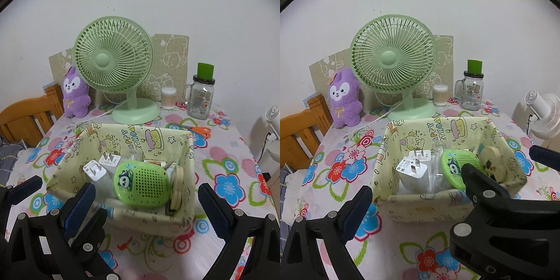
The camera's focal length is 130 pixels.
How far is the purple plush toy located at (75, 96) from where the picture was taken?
About 44 centimeters.
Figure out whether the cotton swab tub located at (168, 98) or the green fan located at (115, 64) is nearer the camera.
The green fan is closer to the camera.
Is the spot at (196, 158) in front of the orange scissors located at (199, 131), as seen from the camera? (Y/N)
Y.
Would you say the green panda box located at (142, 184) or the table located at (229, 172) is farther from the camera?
The table is the farther one.
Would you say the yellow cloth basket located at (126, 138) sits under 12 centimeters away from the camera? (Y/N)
N.
